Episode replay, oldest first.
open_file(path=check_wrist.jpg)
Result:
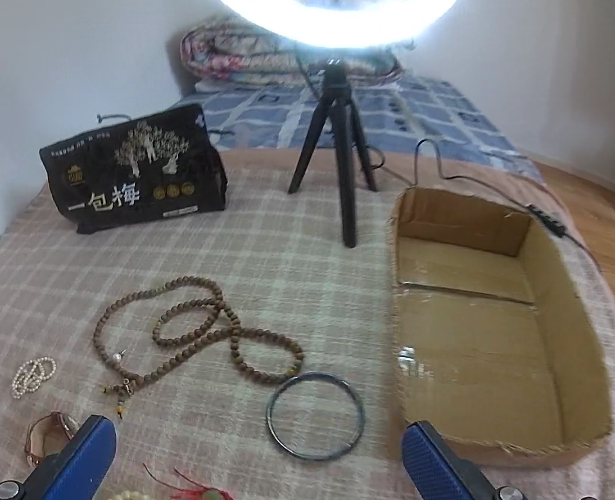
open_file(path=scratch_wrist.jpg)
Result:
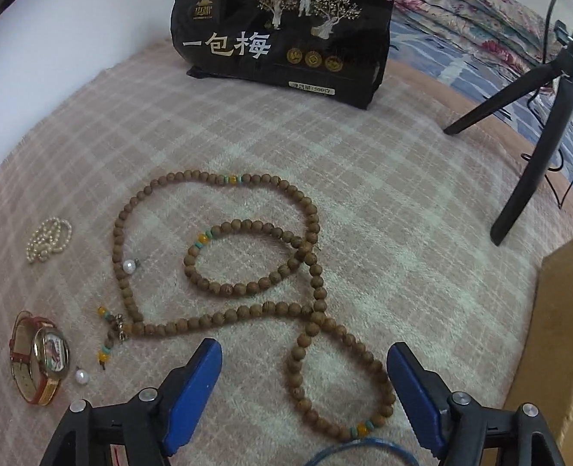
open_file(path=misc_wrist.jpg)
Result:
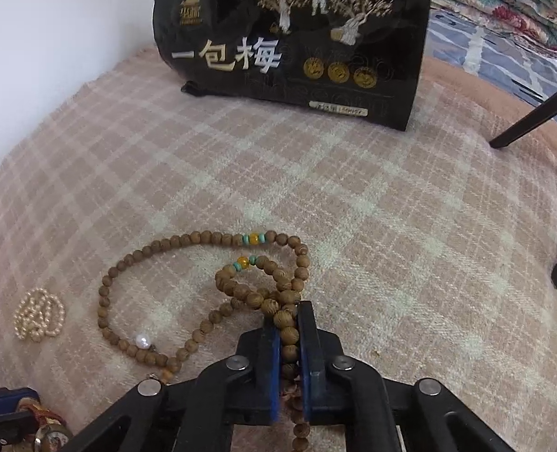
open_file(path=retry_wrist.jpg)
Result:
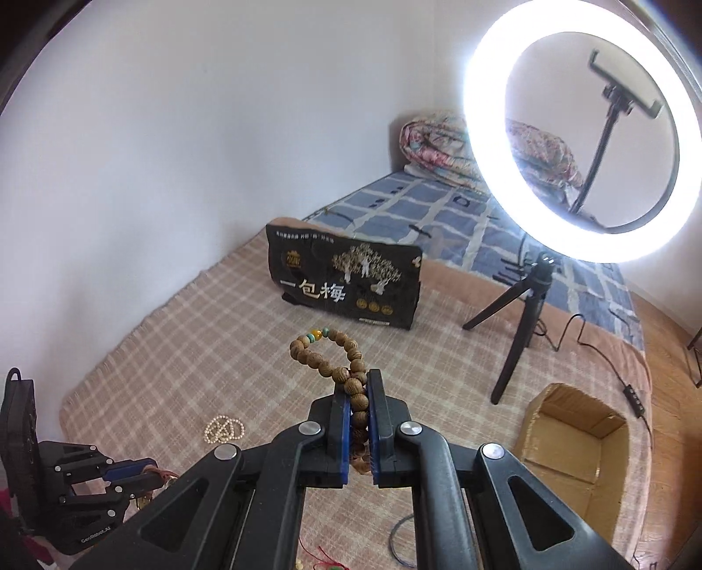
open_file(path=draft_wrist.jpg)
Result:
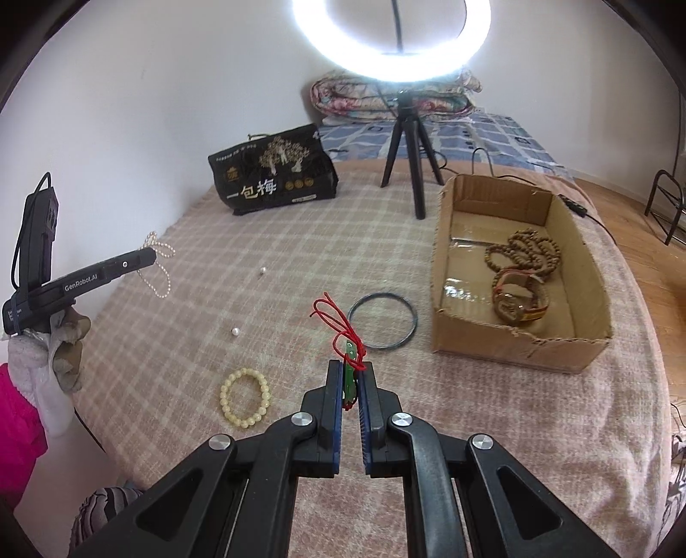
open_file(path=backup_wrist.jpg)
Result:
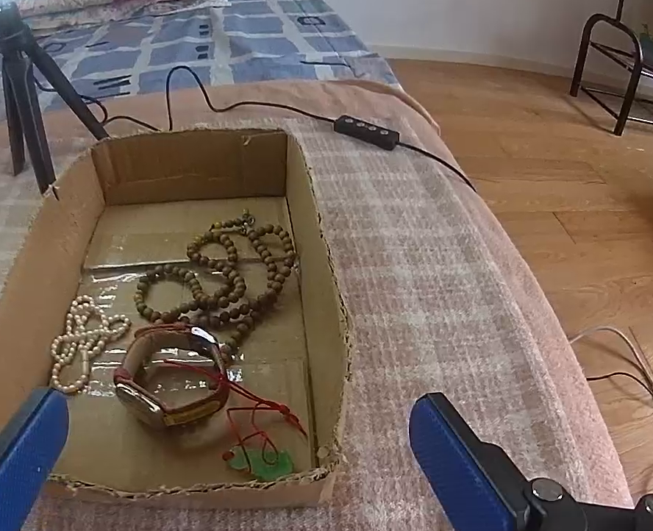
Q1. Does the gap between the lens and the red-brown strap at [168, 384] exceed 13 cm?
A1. yes

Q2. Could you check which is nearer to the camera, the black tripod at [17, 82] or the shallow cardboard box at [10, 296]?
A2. the shallow cardboard box

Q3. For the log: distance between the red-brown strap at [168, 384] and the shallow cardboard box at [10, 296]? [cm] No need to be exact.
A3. 10 cm

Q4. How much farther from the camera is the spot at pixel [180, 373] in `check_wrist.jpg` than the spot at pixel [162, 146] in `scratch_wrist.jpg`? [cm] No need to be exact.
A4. 6 cm

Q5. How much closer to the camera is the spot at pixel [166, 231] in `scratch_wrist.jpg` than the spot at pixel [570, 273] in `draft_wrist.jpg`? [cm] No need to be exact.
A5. 7 cm

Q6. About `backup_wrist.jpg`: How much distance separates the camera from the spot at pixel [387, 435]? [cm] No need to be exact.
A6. 23 cm

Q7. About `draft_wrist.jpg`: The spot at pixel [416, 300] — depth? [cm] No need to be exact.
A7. 27 cm

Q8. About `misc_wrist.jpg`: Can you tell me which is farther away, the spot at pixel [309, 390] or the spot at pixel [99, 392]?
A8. the spot at pixel [99, 392]

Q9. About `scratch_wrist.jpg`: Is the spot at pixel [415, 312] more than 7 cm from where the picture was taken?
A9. yes

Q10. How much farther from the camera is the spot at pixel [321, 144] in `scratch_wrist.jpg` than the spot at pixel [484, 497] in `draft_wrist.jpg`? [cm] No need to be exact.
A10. 16 cm

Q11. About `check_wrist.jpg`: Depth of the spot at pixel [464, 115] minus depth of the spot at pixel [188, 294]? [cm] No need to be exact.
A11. 60 cm

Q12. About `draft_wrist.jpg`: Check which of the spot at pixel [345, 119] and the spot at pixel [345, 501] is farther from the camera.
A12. the spot at pixel [345, 119]

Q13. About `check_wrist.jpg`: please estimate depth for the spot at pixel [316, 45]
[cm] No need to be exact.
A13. 31 cm

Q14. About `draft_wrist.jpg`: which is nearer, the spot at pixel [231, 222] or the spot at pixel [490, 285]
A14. the spot at pixel [490, 285]

